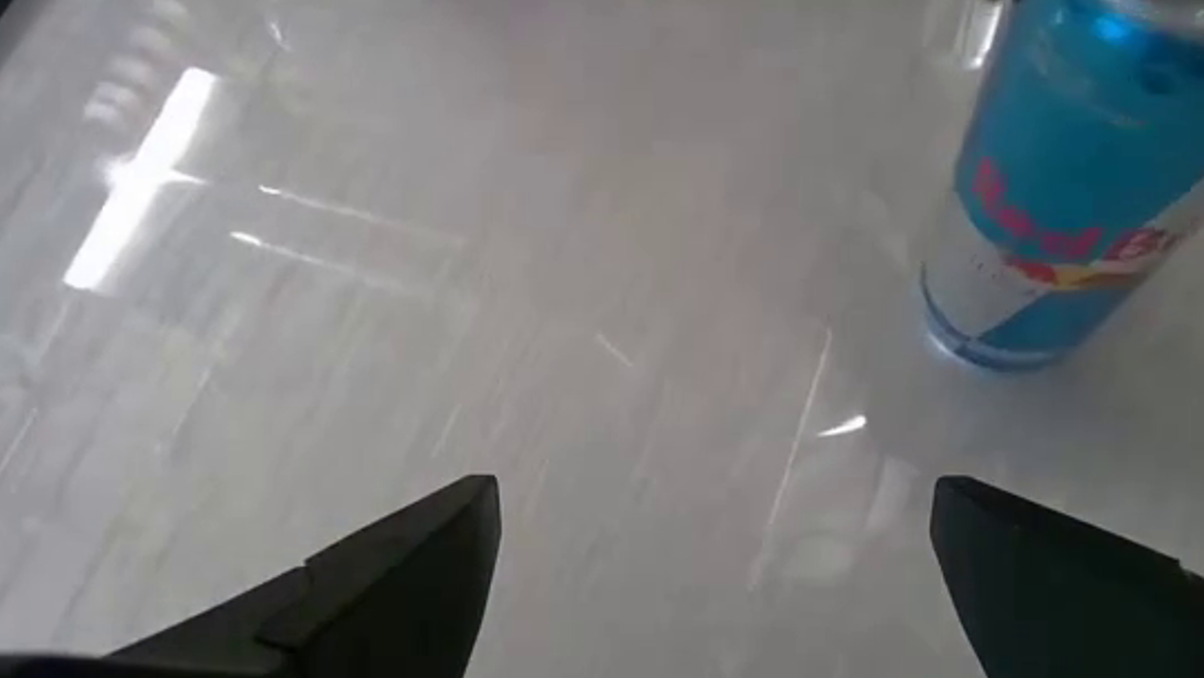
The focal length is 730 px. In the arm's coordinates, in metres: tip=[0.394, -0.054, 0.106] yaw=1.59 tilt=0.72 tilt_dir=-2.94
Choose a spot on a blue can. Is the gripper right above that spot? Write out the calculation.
Blue can: pixel (1102, 168)
Spot straight below the gripper: (758, 582)
Gap right in the image ≈ 0.071 m
Gap up in the image ≈ 0.065 m
Image right, in the arm's axes = (cos(yaw), sin(yaw)) = (cos(1.59), sin(1.59)) = (-0.019, 1.000)
Image up, in the arm's axes = (-sin(yaw), cos(yaw)) = (-1.000, -0.019)
Move = gap right * image right + gap up * image up = 0.071 * (-0.019, 1.000) + 0.065 * (-1.000, -0.019) = (-0.066, 0.070) m
Target = tip + move = (0.394, -0.054) + (-0.066, 0.070) = (0.328, 0.016) m
Length of the move = sqrt((-0.066)^2 + 0.070^2) = 0.096 m
Lined up (within 0.02 m)? 0.096 >= 0.02, so no
